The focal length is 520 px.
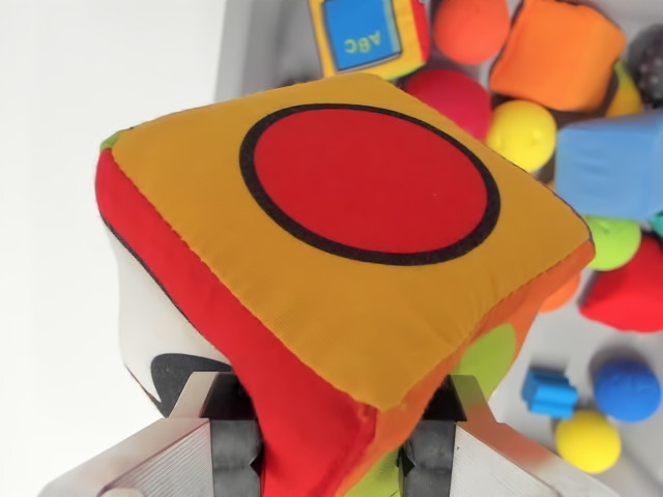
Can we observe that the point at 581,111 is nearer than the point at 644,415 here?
Yes

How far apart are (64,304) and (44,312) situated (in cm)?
2.2

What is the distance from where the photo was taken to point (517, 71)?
1.440 ft

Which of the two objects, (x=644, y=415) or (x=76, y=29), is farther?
(x=644, y=415)

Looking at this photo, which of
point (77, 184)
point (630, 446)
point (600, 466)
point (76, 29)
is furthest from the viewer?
point (630, 446)

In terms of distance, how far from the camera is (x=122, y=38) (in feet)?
1.446

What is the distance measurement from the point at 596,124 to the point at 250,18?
274mm

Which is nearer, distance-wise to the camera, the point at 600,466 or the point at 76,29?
the point at 76,29

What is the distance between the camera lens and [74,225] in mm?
497

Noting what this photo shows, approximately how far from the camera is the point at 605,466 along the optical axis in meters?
0.535

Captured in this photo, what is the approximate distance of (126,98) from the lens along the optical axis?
0.458m

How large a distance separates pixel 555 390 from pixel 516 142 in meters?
0.255

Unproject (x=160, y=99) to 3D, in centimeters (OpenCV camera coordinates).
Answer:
(-15.2, -12.5, 45.8)

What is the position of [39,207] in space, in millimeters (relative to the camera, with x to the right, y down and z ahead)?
(-273, -34, 490)

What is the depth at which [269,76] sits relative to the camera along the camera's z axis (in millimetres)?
427

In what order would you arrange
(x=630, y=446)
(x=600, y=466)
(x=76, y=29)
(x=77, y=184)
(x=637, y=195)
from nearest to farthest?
1. (x=637, y=195)
2. (x=76, y=29)
3. (x=77, y=184)
4. (x=600, y=466)
5. (x=630, y=446)

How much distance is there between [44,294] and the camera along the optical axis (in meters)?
0.519

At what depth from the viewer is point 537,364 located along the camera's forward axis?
21.58 inches

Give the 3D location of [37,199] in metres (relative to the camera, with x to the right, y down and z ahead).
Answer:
(-0.273, -0.041, 0.488)

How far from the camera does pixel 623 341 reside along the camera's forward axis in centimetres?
54.2

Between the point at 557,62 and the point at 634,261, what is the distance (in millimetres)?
192

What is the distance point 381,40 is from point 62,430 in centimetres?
51.3

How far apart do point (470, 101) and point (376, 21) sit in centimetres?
9.4
